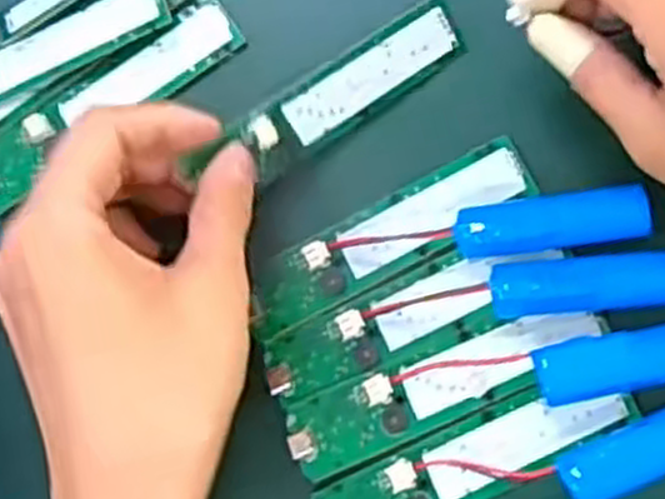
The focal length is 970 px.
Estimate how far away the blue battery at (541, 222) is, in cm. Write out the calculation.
Edges: (454, 238), (651, 209)
Physical size ≈ 7.0 cm
Size in the image = √((651 − 454)² + (238 − 209)²) = 199 px
Distance from the camera = focal length × physical size / size in the image = 970 × 7.0 / 199 = 34.1 cm
